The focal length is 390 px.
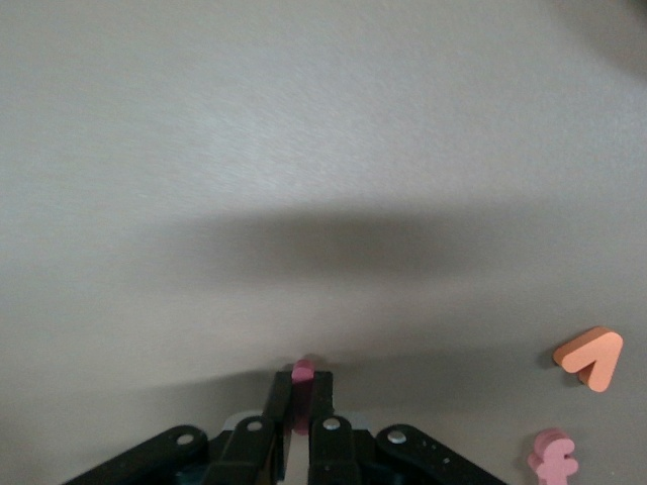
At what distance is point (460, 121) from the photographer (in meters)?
0.151

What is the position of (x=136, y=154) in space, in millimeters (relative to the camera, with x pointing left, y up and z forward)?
(75, 37, 153)

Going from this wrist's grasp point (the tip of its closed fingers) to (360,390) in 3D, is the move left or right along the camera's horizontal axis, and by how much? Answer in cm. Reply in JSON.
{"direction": "right", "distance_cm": 2.5}

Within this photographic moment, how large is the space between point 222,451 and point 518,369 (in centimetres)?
12.4

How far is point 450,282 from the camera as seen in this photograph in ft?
0.524

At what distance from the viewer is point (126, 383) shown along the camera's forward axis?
16.6cm

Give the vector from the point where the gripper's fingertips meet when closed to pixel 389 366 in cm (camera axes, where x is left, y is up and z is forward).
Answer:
(-3.7, 1.2, 0.0)

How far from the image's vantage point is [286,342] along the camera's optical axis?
6.42 inches

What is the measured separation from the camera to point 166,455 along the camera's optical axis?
4.02 inches

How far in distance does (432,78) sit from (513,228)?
0.221 ft

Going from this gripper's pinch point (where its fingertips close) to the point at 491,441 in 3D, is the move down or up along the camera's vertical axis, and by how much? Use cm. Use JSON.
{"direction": "down", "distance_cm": 2.2}

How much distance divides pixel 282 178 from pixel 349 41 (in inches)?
2.26

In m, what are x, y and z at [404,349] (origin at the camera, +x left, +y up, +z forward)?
(-0.033, -0.043, 0.164)

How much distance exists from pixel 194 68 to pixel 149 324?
104 millimetres

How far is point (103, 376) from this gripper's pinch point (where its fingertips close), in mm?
85

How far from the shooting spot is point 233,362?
16.4cm

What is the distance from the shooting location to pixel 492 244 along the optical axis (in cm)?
15.8

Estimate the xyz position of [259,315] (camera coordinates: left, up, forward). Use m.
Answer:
(0.028, -0.028, 0.162)

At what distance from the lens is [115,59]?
0.149 metres

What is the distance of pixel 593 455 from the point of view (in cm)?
16.9

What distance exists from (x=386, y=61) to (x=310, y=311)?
0.103 metres

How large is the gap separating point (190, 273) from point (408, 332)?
0.093 meters
